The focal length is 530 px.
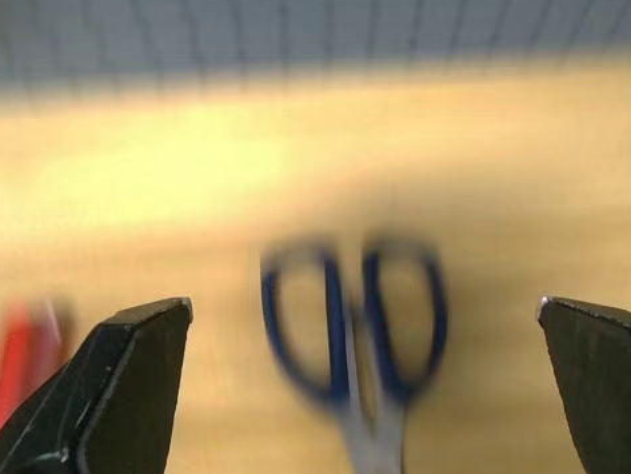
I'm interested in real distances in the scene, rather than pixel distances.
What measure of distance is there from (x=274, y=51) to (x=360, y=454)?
0.710 ft

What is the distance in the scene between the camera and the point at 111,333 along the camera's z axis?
3.10 inches

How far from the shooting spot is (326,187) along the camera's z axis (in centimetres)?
26.9

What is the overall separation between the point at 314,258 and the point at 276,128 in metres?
0.083

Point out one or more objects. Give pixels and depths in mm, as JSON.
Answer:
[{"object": "scissors", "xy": [359, 349], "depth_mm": 221}]

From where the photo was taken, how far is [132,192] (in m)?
0.269

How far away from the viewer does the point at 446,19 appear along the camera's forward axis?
293 mm

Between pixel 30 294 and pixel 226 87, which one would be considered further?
pixel 226 87

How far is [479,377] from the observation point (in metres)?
0.216

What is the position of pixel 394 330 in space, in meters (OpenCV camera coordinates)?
(0.034, 0.041, 0.227)

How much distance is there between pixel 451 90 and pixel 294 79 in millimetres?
90

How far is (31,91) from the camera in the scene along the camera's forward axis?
0.307 metres

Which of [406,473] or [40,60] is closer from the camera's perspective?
[406,473]

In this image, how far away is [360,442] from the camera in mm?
201

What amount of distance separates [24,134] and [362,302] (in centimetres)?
20.7

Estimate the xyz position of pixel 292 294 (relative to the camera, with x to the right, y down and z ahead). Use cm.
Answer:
(-1.0, 2.6, 23.7)

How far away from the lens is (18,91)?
306 mm

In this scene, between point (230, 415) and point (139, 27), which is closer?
point (230, 415)
